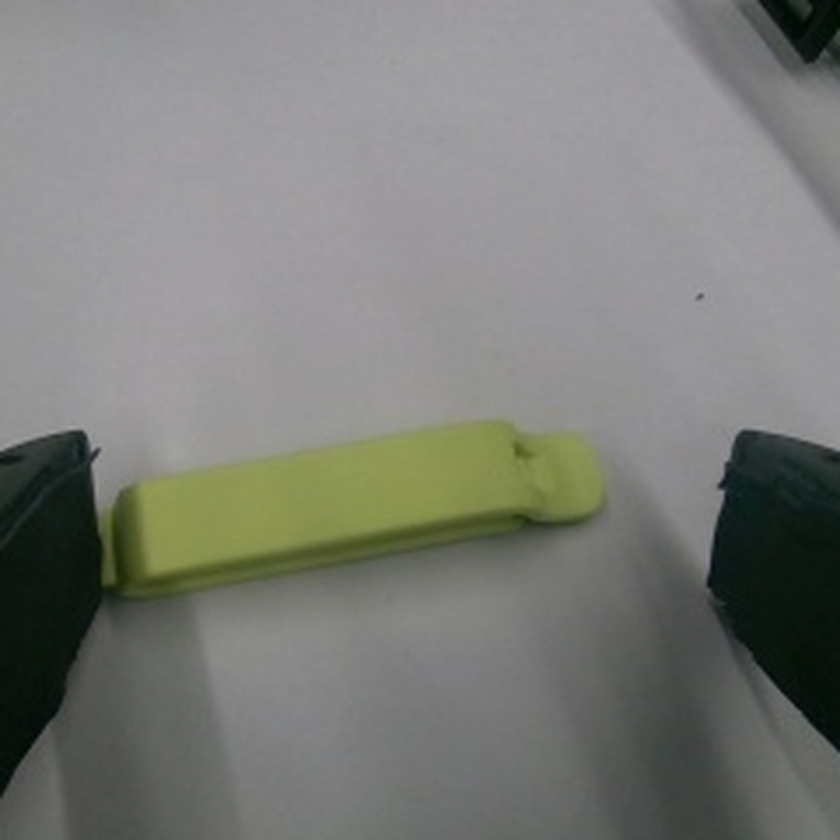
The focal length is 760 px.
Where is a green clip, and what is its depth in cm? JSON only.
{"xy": [351, 502], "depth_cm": 9.5}
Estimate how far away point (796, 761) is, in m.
0.09
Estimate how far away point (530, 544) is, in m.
0.10
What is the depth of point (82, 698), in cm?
9.5
